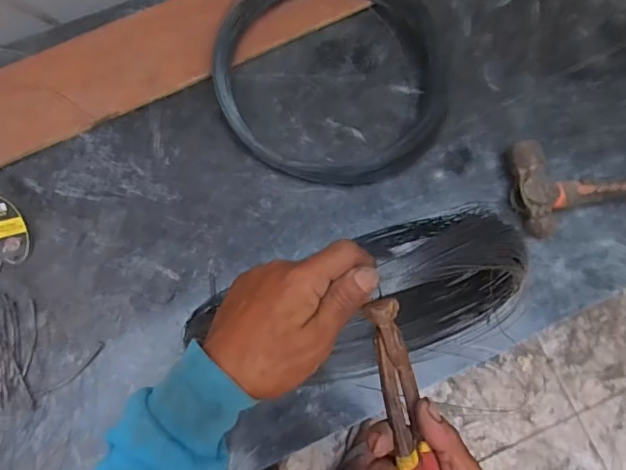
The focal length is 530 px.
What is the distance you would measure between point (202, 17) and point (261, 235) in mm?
305

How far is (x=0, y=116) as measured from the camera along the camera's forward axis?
62.5 centimetres

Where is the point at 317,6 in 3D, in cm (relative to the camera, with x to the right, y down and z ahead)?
(0.5, -30.4, 70.3)

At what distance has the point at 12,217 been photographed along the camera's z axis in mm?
577

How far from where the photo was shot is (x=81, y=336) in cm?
58.9

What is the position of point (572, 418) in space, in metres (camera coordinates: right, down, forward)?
(0.640, 0.456, 1.367)

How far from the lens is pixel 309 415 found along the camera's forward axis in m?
0.588

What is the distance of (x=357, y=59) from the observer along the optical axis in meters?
0.697

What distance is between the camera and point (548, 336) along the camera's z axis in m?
1.414

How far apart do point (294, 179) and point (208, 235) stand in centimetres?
12.5

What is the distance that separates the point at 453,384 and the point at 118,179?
1015mm

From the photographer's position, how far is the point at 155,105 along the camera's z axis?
669 mm

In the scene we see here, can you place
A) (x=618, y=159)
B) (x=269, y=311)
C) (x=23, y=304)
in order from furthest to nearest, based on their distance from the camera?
(x=618, y=159) > (x=23, y=304) > (x=269, y=311)

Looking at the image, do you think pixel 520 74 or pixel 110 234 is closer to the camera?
pixel 110 234

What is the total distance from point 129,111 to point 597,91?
59.6 cm

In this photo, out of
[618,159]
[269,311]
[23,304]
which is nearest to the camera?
[269,311]

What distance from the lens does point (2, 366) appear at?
56.7 cm

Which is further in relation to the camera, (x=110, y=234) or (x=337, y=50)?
(x=337, y=50)

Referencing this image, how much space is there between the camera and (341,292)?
329mm

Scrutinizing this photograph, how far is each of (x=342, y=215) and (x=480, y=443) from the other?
0.915 metres

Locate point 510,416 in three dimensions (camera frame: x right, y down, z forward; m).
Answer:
(0.488, 0.451, 1.355)

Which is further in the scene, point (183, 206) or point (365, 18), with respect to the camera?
point (365, 18)

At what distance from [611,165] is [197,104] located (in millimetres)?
524
